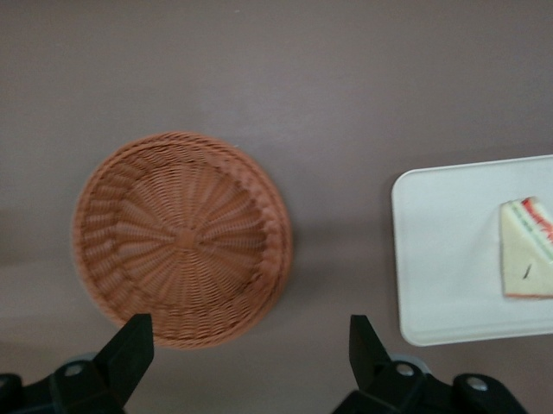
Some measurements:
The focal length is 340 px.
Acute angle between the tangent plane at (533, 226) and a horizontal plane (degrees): 36 degrees
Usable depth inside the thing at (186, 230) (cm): 5cm
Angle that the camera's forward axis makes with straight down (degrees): 6 degrees
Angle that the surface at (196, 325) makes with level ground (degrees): 50 degrees
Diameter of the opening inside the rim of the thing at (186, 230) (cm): 27cm
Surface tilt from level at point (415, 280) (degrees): 0 degrees
